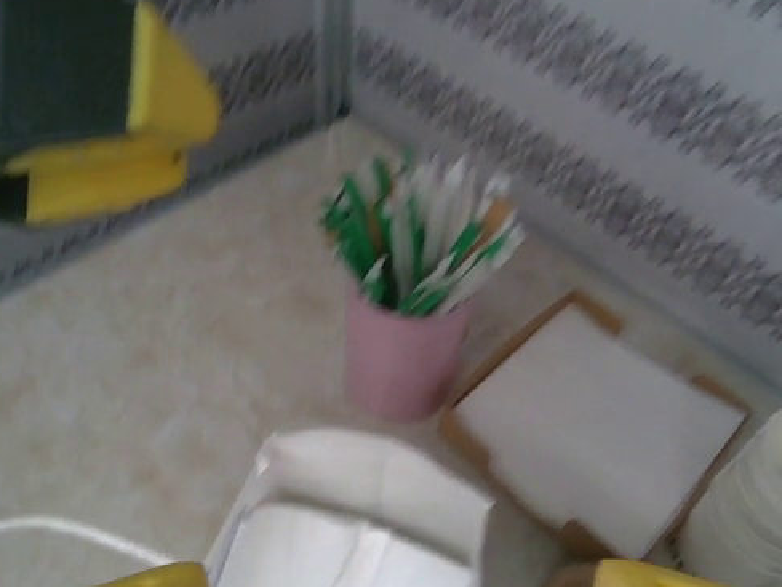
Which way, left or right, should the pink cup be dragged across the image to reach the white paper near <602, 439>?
Right.
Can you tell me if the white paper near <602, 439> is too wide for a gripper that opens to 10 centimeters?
Yep.
